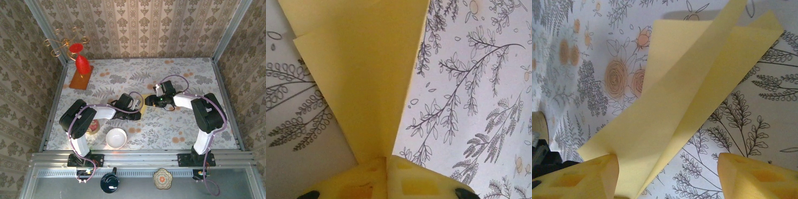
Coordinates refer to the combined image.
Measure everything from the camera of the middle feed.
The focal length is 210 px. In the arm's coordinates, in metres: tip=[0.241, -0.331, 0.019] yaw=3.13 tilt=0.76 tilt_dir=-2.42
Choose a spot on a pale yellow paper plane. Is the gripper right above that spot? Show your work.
Pale yellow paper plane: pixel (364, 68)
Spot straight below the gripper: (382, 164)
Error right in the image ≈ -0.013 m
Error up in the image ≈ 0.043 m
Image right, in the arm's axes = (cos(yaw), sin(yaw)) = (cos(3.13), sin(3.13)) = (-1.000, 0.012)
Image up, in the arm's axes = (-sin(yaw), cos(yaw)) = (-0.012, -1.000)
Move = error right · image right + error up · image up = -0.013 · (-1.000, 0.012) + 0.043 · (-0.012, -1.000) = (0.012, -0.043) m
Target = tip + move = (0.241, -0.331) + (0.012, -0.043) = (0.253, -0.374) m
Distance to move = √(0.012² + (-0.043)²) = 0.045 m
Lined up (within 0.02 m)? 0.045 ≥ 0.02, so no
